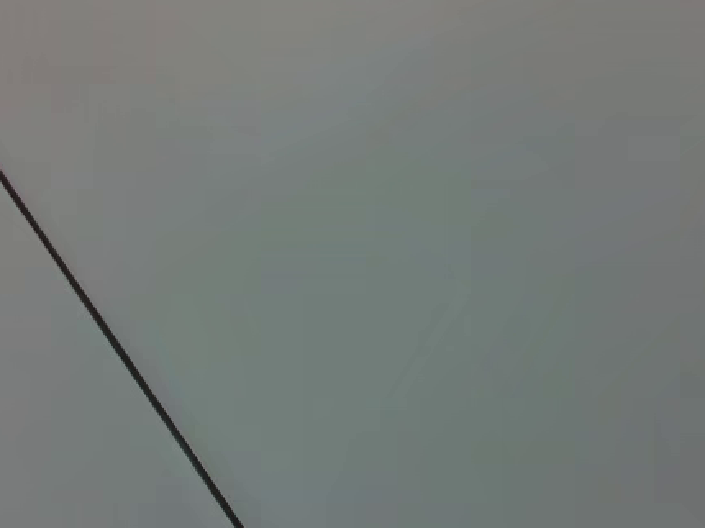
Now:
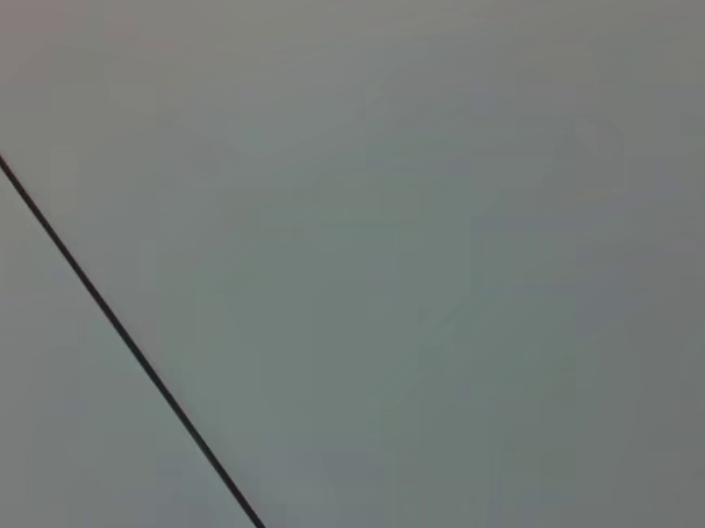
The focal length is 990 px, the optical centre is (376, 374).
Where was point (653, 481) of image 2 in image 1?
[629, 494]
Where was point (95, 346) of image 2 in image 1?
[85, 351]
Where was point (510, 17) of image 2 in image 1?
[500, 35]
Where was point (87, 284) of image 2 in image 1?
[78, 290]
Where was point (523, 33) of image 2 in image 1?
[512, 51]
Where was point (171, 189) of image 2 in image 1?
[162, 197]
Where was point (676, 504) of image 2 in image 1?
[651, 517]
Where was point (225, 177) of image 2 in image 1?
[216, 187]
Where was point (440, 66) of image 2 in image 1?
[430, 82]
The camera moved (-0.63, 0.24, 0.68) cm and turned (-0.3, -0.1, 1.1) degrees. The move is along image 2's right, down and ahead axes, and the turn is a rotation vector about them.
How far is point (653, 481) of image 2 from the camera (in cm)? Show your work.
Match in image 1: (629, 494)
Lens distortion: small
With the camera's turn undone = (629, 494) rotated by (0.3, 0.1, -1.1) degrees = (633, 484)
Shift in x = 633 - 653 = -20 px
Pixels from centre = 633 - 376 = 257 px
Depth = (focal length * move right - pixels from centre * move ahead) / shift = (990 * (-0.63) - 257 * 0.68) / (-20) = (-623.7 - 174.76) / (-20) = -798.46 / (-20) = 39.9 cm
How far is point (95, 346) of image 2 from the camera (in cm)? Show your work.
Match in image 1: (85, 351)
Lens distortion: small
With the camera's turn undone = (85, 351) rotated by (0.3, 0.1, -1.1) degrees = (86, 351)
Shift in x = 86 - 95 = -9 px, too small to triangulate
Depth ~ 42.3 cm
